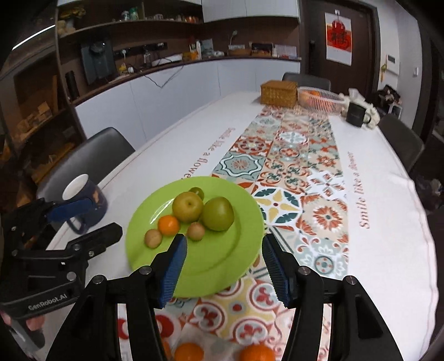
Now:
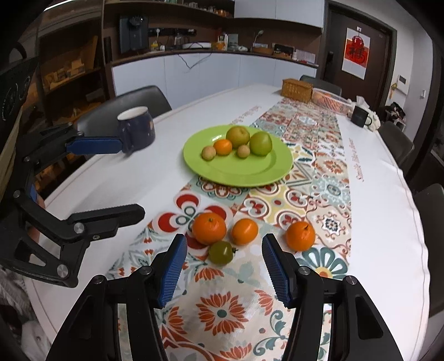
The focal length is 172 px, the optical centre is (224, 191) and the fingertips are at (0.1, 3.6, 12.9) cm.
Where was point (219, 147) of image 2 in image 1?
[164, 227]
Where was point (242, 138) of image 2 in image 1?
[190, 214]
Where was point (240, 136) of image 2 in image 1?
[187, 211]
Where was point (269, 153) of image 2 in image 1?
[233, 225]
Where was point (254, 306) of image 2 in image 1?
out of view
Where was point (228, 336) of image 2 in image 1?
out of view
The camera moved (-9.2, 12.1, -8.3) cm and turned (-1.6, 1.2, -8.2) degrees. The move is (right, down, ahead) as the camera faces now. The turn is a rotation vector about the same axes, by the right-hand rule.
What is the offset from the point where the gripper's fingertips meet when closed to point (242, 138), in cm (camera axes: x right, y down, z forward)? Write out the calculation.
Match in image 1: (190, 214)
Lens distortion: small
Corrected for the turn = (190, 214) rotated by (1.6, -1.2, 8.2) degrees = (184, 204)
Parallax in y = 204 − 138 = 66 px
Pixels from centre = 204 − 191 = 13 px
Depth = (focal length × move down − pixels from centre × move ahead) / parallax = (172 × 12.1 − 13 × (-8.3)) / 66 = (2081.2 − (-107.9)) / 66 = 2189.1 / 66 = 33.2 cm
Right of the camera ≈ 3.6 cm
Down from the camera ≈ -10.5 cm
Offset = (right, down, depth) − fingertips = (3.6, -10.5, 33.2) − (0.1, 3.6, 12.9) = (3.5, -14.1, 20.3) cm
Between the fingers? no
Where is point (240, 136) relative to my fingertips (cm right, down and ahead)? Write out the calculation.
Match in image 1: (187, 211)
Lens distortion: small
Corrected for the turn = (187, 211) rotated by (1.6, -1.2, 8.2) degrees = (181, 201)
Parallax in y = 201 − 136 = 65 px
Pixels from centre = 201 − 191 = 10 px
Depth = (focal length × move down − pixels from centre × move ahead) / parallax = (172 × 12.1 − 10 × (-8.3)) / 65 = (2081.2 − (-83)) / 65 = 2164.2 / 65 = 33.3 cm
Right of the camera ≈ 3.2 cm
Down from the camera ≈ -11.0 cm
Offset = (right, down, depth) − fingertips = (3.2, -11.0, 33.3) − (0.1, 3.6, 12.9) = (3.1, -14.6, 20.4) cm
Between the fingers? no
